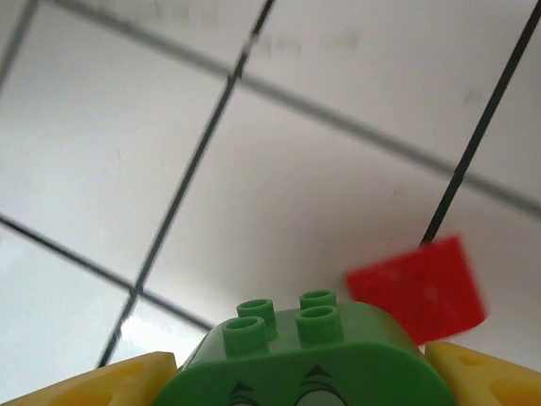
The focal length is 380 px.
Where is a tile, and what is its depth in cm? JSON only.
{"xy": [96, 127], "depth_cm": 16.3}
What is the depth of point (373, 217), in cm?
15.0
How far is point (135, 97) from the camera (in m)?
0.16
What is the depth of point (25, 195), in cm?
16.6
